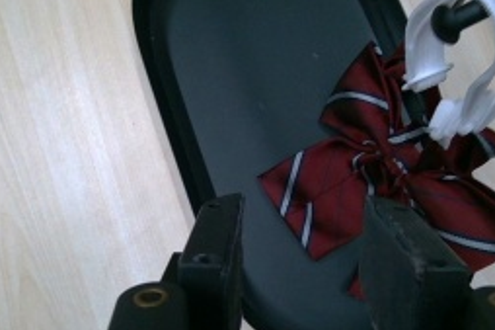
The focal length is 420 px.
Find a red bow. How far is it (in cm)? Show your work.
Position in the image: (382, 161)
Opposite edges: (320, 119), (484, 267)
Size in the image = √((484 - 320)² + (267 - 119)²) = 221 px
Physical size ≈ 12.5 cm
Depth = focal length × physical size / size in the image = 420 × 12.5 / 221 = 23.8 cm
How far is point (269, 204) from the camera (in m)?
0.267
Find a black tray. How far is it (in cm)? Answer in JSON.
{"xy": [256, 30], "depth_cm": 27.7}
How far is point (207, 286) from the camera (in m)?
0.074
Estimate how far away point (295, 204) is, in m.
0.257
